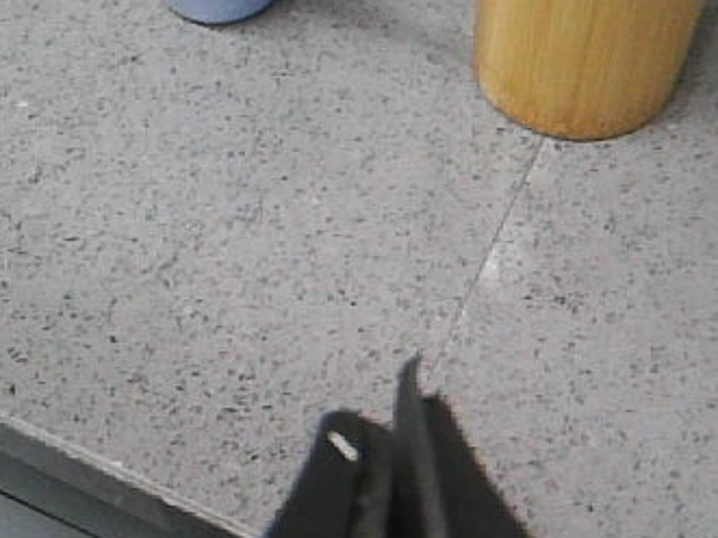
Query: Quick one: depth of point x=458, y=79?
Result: 0.418 m.
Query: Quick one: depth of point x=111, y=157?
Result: 0.403 m.
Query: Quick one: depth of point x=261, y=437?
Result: 0.341 m.
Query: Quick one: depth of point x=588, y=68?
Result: 0.367 m.
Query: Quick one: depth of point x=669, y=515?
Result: 0.325 m.
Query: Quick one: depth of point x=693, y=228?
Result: 0.378 m.
